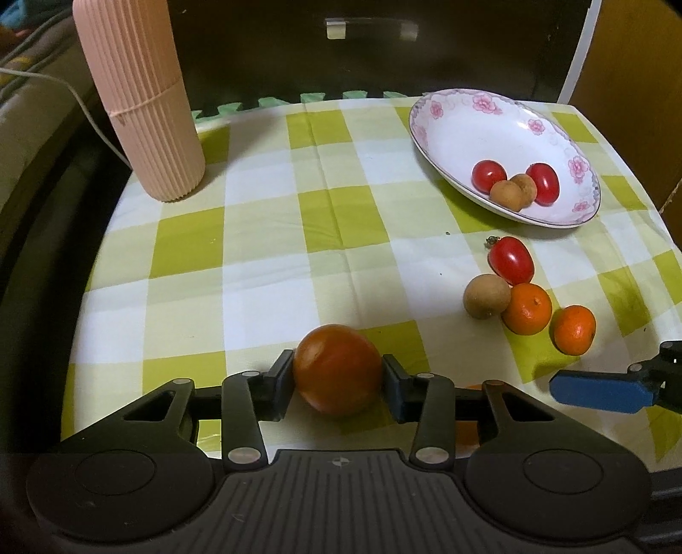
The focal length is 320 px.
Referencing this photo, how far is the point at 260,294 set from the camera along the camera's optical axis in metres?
0.19

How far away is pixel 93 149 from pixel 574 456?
389 millimetres

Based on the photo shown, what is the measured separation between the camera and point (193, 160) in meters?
0.21

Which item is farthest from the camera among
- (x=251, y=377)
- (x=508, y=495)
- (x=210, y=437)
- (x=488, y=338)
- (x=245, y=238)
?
(x=245, y=238)

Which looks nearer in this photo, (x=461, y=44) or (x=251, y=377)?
(x=251, y=377)

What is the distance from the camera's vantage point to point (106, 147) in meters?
0.24

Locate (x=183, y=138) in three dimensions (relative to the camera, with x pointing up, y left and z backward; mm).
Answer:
(107, 112, -191)

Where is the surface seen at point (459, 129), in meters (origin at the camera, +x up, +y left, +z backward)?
(0.150, -0.114, -0.262)

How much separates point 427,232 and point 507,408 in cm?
15.9

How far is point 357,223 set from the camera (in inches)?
8.56

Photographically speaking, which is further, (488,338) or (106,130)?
(106,130)

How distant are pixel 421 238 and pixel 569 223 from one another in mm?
114

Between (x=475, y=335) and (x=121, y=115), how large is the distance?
263mm

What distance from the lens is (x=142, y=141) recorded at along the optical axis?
0.17m

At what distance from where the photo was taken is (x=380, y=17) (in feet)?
0.75

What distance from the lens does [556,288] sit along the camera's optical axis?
19.4cm

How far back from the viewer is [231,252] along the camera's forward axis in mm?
203

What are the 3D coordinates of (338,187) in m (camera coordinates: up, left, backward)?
(0.076, 0.001, -0.234)

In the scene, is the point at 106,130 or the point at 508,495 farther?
the point at 106,130

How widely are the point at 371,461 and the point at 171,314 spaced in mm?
165

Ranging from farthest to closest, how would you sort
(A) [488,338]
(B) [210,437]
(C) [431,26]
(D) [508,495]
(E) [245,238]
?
(C) [431,26] → (E) [245,238] → (A) [488,338] → (B) [210,437] → (D) [508,495]

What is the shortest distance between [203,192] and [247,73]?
15.5cm

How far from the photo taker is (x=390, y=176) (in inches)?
9.52
